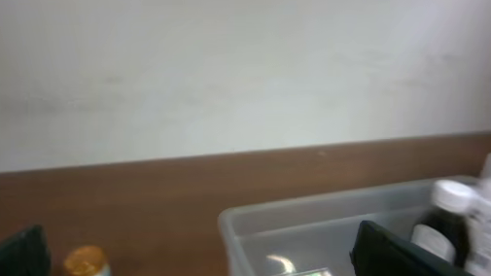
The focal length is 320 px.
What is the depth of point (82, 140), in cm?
62.0
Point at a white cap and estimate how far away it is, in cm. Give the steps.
Location: (452, 194)
Edges: (448, 211), (458, 181)
Size in the image = √((458 − 448)² + (211 − 181)²) = 32 px
Physical size ≈ 3.2 cm
Depth = focal length × physical size ÷ size in the image = 320 × 3.2 ÷ 32 = 32.0 cm
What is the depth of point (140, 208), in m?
0.499
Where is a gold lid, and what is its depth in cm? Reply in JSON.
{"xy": [85, 261], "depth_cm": 32.5}
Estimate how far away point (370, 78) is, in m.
0.700
